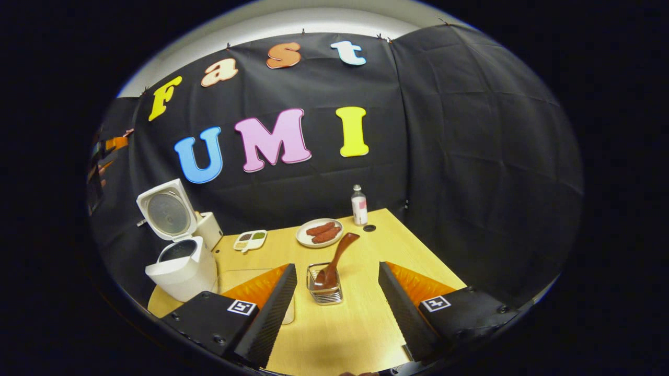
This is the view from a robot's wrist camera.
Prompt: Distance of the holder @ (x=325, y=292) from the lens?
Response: about 31.0 cm

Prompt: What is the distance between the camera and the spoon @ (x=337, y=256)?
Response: about 36.1 cm

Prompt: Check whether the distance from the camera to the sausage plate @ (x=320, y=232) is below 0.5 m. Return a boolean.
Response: false

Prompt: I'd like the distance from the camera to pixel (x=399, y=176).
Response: about 94.2 cm

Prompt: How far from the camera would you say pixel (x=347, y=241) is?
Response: about 35.5 cm

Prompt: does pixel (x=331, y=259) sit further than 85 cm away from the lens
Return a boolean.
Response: false

